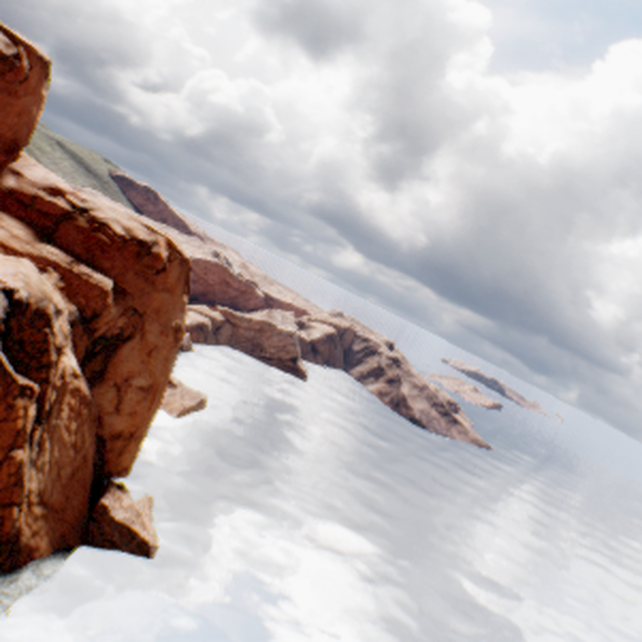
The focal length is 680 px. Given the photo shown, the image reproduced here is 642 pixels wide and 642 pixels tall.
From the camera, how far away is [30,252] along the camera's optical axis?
169ft

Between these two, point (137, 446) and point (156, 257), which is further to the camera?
point (137, 446)

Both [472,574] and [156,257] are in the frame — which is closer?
[156,257]

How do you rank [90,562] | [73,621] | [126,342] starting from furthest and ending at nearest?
[126,342] → [90,562] → [73,621]

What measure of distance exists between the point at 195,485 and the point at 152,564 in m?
15.6

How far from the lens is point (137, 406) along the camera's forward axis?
60763mm

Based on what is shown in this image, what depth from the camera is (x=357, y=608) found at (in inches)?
2385

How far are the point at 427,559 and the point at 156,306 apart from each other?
40.6 metres

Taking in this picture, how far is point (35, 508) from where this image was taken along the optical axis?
46831 millimetres

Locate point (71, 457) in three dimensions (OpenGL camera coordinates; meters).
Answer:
(-16.34, -8.46, -50.37)

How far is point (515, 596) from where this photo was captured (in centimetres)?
8010

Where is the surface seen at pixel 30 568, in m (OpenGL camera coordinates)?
(-16.77, -13.93, -46.01)

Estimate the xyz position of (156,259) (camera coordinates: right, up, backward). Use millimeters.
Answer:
(-13553, 5749, -59442)

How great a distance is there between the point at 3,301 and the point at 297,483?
49247 millimetres

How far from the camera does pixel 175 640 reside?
46.3 metres

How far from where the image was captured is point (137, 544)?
173ft

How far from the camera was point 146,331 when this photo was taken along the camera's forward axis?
60.3 metres

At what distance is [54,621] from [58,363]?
13889mm

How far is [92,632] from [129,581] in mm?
6061

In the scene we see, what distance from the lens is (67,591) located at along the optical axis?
151ft

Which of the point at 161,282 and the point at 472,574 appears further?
the point at 472,574

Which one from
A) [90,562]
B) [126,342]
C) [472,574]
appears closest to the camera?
[90,562]

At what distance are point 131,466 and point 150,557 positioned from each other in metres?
12.2
